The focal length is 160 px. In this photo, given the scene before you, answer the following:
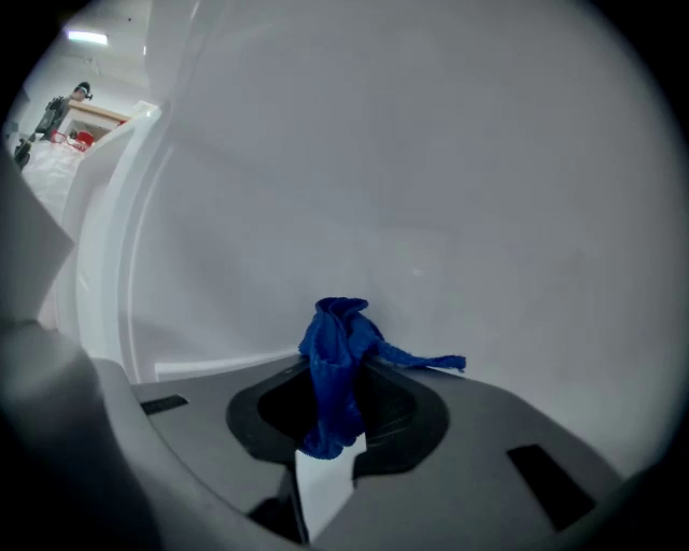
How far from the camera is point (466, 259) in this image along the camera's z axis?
0.095 metres

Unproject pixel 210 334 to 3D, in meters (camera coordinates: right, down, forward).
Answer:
(-0.094, 0.044, 0.091)

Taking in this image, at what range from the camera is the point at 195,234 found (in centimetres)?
7.9

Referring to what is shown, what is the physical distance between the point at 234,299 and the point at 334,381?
8.7cm

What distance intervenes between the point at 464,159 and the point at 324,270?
15.0 centimetres

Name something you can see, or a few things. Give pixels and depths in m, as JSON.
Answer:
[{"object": "bunched blue cloth", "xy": [334, 350], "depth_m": 0.094}]

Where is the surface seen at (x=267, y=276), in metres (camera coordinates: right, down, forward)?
(-0.060, 0.003, 0.119)

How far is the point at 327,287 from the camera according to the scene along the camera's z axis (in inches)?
5.97

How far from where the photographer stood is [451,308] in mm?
99

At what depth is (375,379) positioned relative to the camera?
0.078 metres

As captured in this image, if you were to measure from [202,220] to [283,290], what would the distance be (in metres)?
0.079

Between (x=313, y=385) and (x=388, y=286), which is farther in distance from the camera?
(x=388, y=286)

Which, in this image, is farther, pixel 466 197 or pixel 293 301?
pixel 293 301

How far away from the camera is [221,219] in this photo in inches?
3.53

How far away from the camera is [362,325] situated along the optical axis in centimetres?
10.4

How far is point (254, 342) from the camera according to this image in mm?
115

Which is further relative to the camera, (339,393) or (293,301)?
(293,301)

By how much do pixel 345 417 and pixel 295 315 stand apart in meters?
0.088
